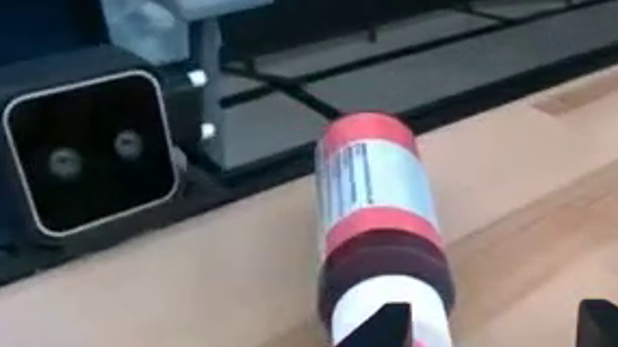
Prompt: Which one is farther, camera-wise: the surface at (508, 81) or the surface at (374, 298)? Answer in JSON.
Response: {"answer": "surface at (508, 81)"}

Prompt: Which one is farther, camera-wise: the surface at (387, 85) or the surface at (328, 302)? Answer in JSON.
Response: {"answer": "surface at (387, 85)"}

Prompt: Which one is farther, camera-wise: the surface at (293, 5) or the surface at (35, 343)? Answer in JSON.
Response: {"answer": "surface at (293, 5)"}

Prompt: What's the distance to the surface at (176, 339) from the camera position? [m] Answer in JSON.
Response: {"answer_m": 0.192}

